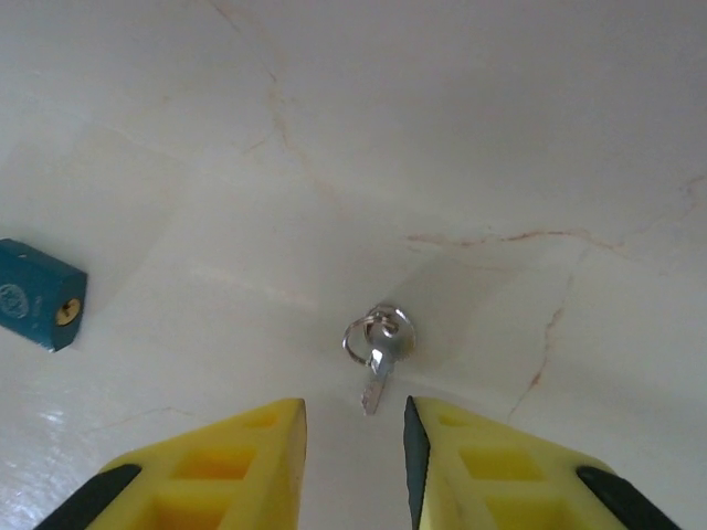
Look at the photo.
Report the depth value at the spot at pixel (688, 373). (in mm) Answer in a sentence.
In camera coordinates, the spot at pixel (688, 373) has a depth of 91 millimeters.
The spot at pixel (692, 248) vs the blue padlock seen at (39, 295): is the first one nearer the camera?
yep
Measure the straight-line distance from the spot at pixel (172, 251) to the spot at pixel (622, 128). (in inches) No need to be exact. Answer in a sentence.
In the real scene, the spot at pixel (172, 251) and the spot at pixel (622, 128) are separated by 4 inches, point to point.
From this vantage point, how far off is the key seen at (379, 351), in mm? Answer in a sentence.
The camera sees the key seen at (379, 351) at a depth of 107 millimeters.
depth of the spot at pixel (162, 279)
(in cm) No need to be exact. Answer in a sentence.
The z-distance from the camera to the spot at pixel (162, 279) is 12 centimeters.
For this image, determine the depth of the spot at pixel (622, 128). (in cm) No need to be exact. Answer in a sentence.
Relative to the camera, the spot at pixel (622, 128) sits at a depth of 8 centimeters.
